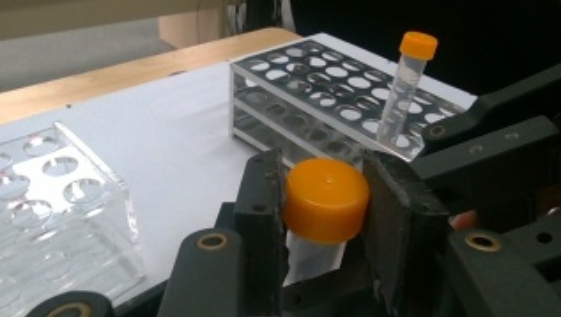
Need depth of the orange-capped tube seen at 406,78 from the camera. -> 251 mm
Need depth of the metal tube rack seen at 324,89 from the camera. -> 295 mm
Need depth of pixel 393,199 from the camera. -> 79 mm
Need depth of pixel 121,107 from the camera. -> 383 mm
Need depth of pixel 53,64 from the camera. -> 1882 mm
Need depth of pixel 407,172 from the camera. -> 90 mm
